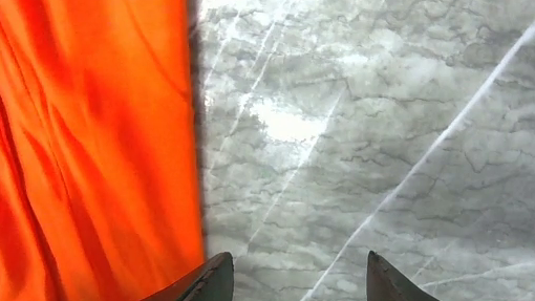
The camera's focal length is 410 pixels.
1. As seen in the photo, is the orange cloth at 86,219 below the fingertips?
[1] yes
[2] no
[2] no
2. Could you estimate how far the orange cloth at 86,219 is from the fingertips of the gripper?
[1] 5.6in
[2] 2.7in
[1] 5.6in
